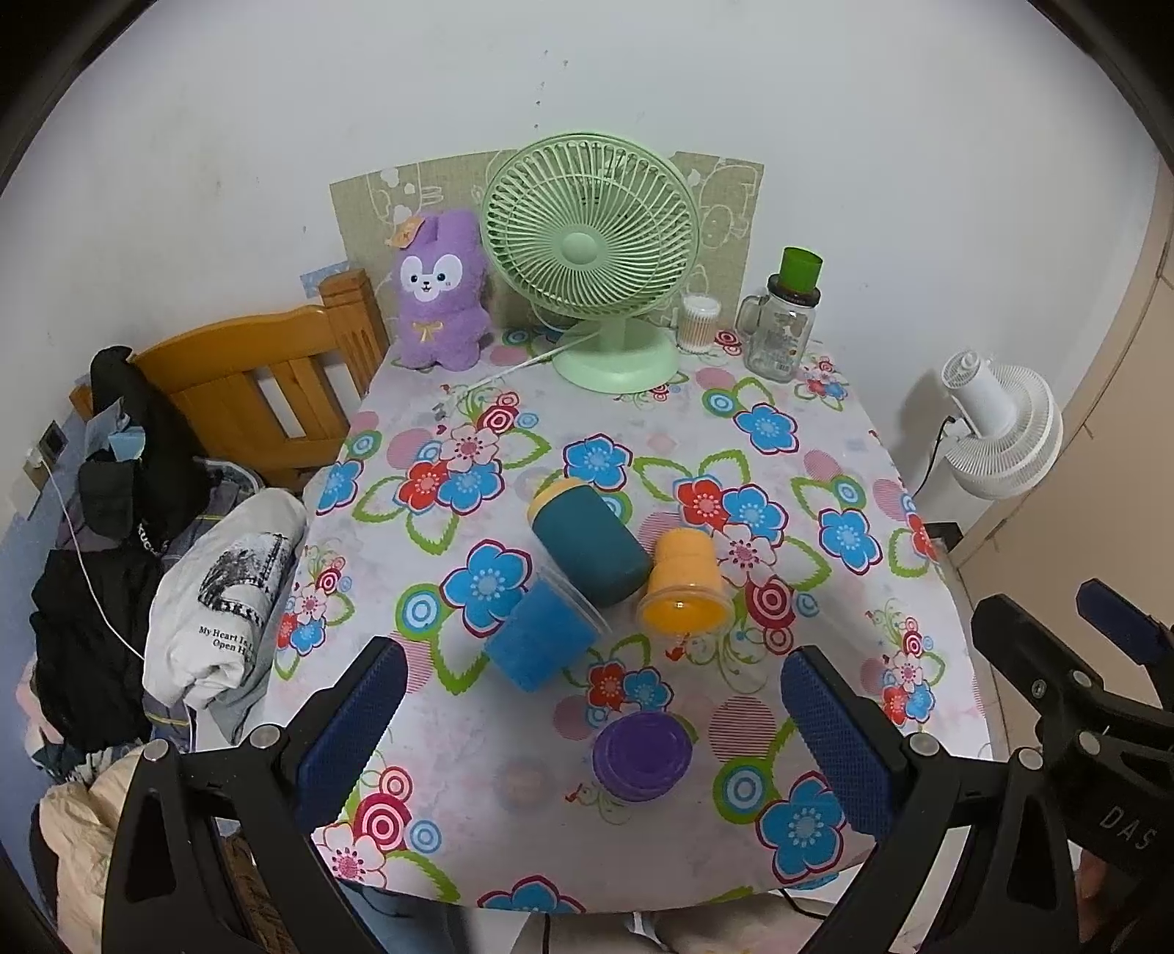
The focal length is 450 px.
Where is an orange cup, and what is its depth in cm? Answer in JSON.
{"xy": [687, 601], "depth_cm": 34.4}
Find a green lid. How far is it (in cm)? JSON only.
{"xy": [800, 266], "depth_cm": 45.5}
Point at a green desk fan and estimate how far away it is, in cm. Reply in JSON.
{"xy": [588, 223], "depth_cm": 34.6}
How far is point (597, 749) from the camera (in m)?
0.28
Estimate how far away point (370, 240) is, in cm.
51.4
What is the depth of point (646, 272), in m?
0.39
